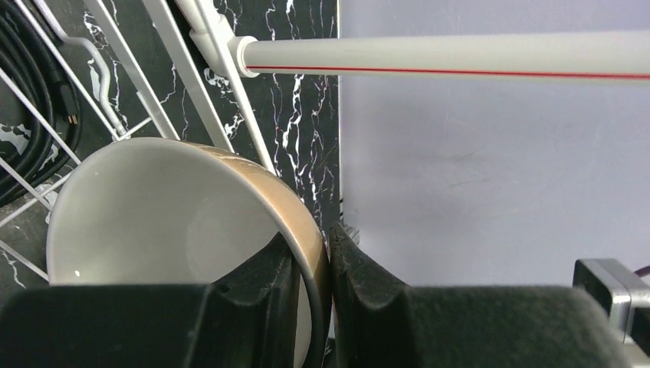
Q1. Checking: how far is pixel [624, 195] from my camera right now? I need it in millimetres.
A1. 425 mm

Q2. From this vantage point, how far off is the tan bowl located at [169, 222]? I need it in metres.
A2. 0.158 m

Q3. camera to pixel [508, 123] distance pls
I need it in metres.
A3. 0.464 m

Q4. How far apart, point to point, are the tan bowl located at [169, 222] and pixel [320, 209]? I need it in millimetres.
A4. 396 mm

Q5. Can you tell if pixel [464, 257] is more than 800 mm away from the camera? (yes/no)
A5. No

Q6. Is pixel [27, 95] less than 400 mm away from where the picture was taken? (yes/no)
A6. Yes

